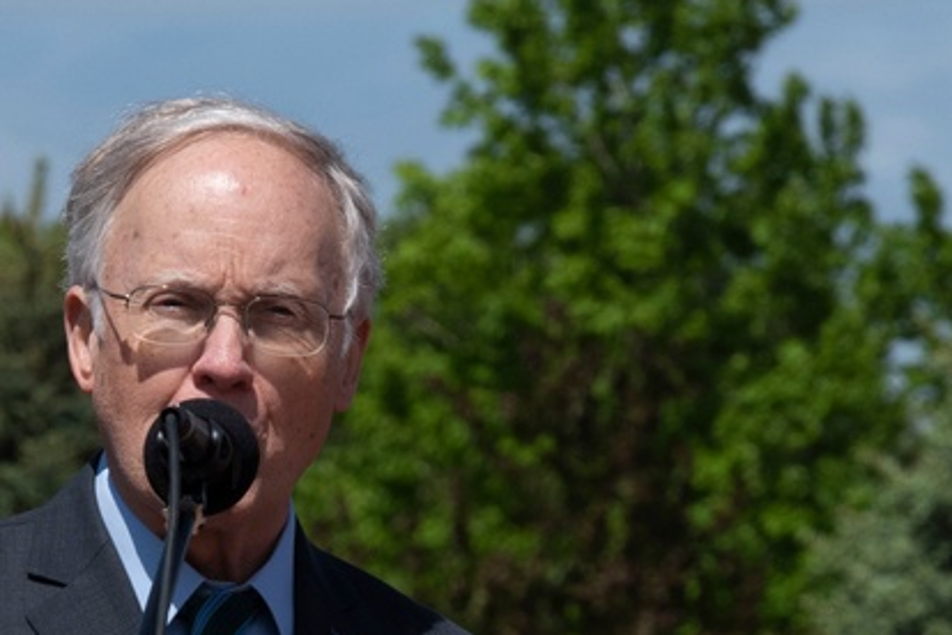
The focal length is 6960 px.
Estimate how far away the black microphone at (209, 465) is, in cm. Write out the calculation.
Opposite edges: (206, 397), (206, 518)
Physical span across the view ≈ 9.5 cm
Span in pixels = 518 - 397 = 121 px
Depth = focal length · physical span / span in pixels = 6960 · 9.5 / 121 = 546.4 cm
